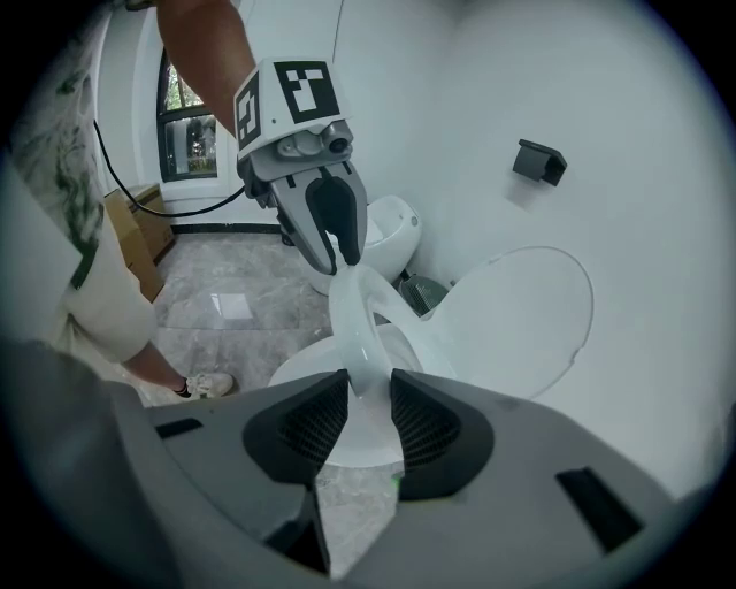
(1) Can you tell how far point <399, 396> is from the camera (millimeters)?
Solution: Around 97 mm.
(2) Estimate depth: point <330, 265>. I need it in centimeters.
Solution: Roughly 16.8 cm from the viewpoint.
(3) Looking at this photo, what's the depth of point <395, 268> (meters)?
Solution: It's 1.054 m away.
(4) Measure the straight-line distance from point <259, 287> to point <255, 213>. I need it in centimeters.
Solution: My estimate is 79.9 cm.
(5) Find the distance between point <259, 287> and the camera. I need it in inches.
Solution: The camera is 41.6 in from point <259, 287>.
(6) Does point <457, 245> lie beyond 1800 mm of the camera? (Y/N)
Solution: N
